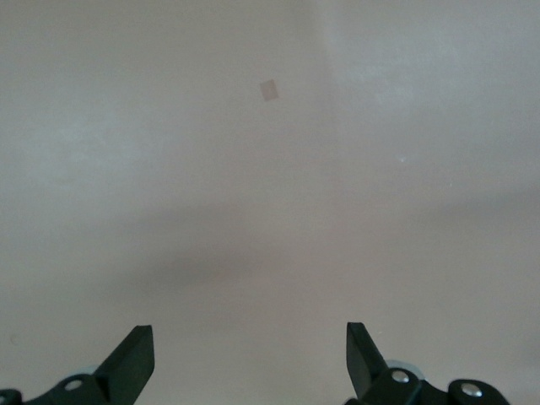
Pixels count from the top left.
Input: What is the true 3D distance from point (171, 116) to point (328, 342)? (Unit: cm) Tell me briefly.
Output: roughly 49.0 cm
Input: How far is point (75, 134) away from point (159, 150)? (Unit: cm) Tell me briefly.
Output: 14.5 cm
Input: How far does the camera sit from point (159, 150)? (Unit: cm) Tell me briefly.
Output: Estimated at 54.9 cm.
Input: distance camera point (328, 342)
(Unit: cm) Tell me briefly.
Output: Depth: 60.8 cm.
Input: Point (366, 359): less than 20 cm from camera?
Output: yes
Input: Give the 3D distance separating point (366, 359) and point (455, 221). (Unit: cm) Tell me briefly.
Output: About 51.2 cm apart.
